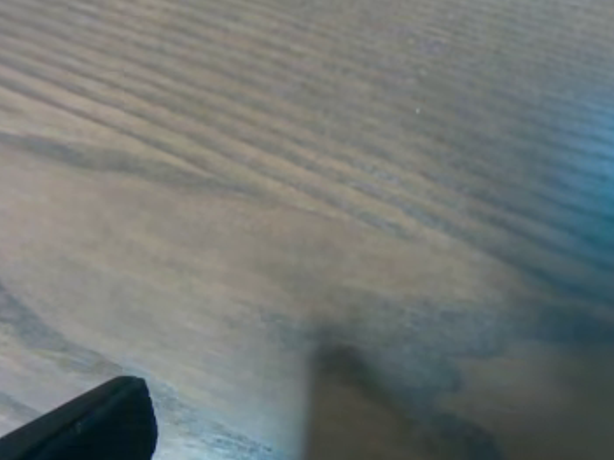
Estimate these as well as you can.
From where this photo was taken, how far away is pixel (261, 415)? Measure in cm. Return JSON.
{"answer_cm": 16.1}
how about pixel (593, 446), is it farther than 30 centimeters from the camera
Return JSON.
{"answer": false}
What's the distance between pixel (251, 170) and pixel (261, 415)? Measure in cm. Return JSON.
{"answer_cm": 7.6}
